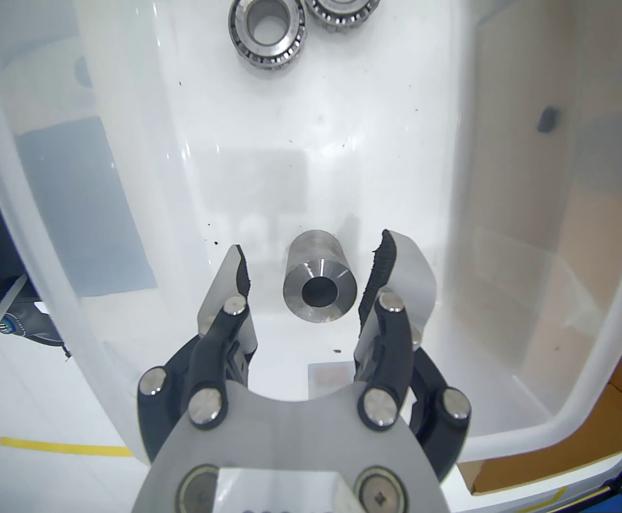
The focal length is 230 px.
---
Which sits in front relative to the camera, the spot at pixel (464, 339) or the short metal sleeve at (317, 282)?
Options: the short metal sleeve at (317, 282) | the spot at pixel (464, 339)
the short metal sleeve at (317, 282)
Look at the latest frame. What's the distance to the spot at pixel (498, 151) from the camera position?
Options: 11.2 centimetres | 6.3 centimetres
11.2 centimetres
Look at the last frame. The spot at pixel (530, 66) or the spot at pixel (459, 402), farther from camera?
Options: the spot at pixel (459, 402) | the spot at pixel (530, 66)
the spot at pixel (530, 66)
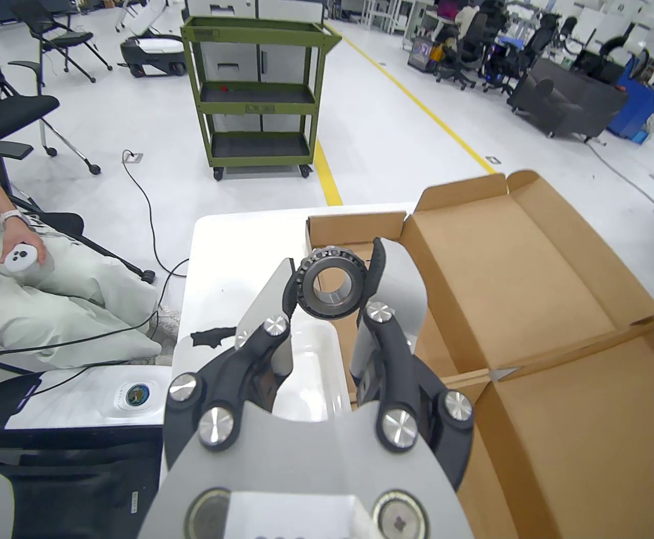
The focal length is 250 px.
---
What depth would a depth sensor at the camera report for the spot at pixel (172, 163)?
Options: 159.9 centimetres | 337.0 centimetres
159.9 centimetres
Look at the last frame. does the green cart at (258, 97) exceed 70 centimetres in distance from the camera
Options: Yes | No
Yes
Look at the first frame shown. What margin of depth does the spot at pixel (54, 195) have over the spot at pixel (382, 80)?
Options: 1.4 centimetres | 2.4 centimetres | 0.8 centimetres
2.4 centimetres
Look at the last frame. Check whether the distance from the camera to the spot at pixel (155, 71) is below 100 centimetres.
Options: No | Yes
No
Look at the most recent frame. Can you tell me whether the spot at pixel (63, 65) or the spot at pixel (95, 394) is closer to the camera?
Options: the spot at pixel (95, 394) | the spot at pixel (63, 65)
the spot at pixel (95, 394)
